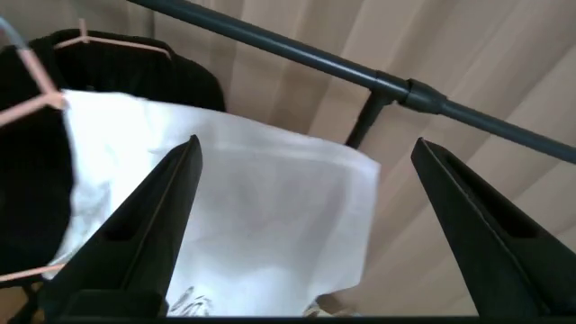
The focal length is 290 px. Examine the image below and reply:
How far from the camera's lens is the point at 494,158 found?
68.7 cm

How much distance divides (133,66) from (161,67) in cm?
5.4

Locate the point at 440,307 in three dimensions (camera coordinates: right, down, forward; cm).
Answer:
(62.4, 57.9, 116.1)

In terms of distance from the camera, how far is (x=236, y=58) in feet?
2.131

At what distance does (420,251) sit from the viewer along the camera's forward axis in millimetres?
961

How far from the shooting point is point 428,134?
0.676 m

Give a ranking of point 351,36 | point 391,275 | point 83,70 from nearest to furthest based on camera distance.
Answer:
1. point 83,70
2. point 351,36
3. point 391,275

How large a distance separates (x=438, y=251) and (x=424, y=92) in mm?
792

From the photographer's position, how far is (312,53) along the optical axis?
1.027ft

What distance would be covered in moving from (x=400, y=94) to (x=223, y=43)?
0.445 m

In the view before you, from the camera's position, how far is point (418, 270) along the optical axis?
1.031m

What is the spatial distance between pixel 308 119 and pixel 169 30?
37.0cm

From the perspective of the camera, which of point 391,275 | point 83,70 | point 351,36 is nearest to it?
point 83,70

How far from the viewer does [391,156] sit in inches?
29.07

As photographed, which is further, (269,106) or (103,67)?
(269,106)

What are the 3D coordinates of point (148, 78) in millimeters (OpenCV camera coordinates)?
(-232, -144, 486)

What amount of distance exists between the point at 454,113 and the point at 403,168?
434mm

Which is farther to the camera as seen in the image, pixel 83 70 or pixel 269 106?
pixel 269 106

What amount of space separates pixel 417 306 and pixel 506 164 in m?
0.775

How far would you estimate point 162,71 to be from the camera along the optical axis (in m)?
0.505

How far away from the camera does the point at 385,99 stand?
34.1 cm

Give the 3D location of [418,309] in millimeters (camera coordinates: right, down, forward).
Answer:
(550, 600, 1191)
